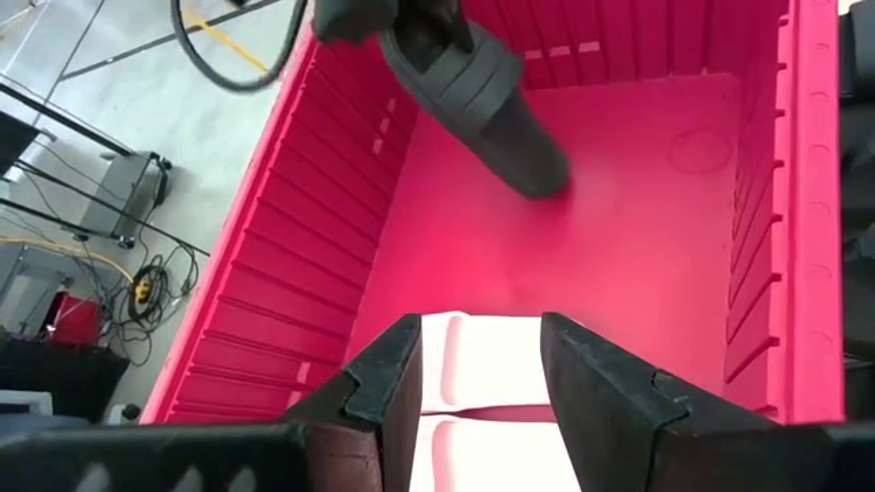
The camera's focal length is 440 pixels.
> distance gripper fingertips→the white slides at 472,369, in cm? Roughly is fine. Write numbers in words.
thirty-four centimetres
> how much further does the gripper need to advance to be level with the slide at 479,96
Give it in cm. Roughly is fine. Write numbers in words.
thirty centimetres
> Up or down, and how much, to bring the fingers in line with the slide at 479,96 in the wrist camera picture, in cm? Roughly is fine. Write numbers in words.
five centimetres up
